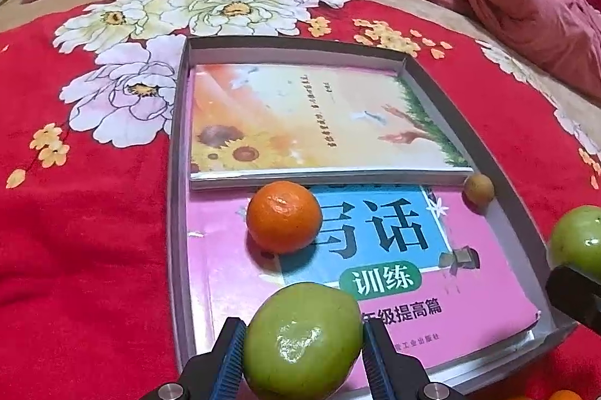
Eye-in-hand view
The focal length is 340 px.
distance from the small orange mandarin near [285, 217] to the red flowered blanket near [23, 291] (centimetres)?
Around 16.4 cm.
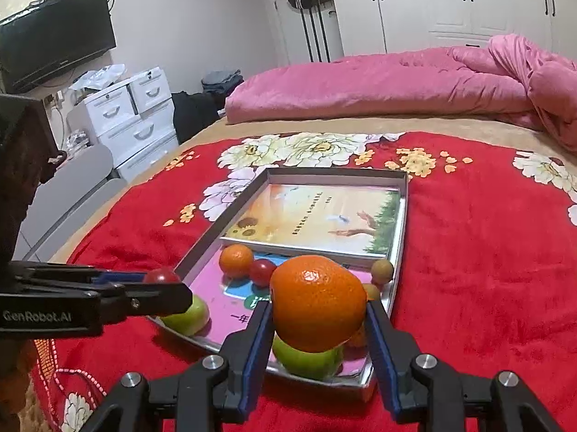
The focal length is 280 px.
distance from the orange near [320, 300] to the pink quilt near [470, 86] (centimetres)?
Around 73.1 cm.
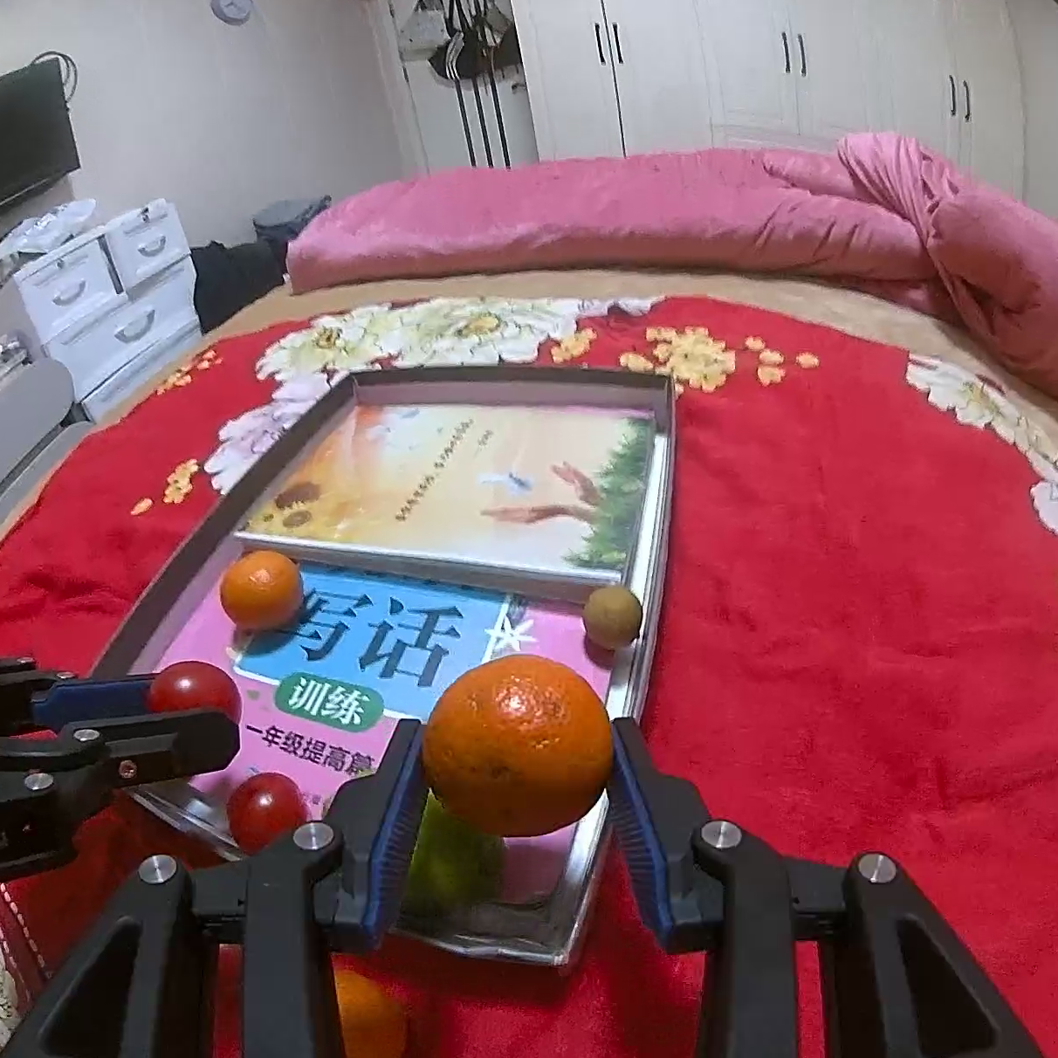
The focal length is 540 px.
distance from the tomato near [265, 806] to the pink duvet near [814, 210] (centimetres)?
Around 75.7 cm.
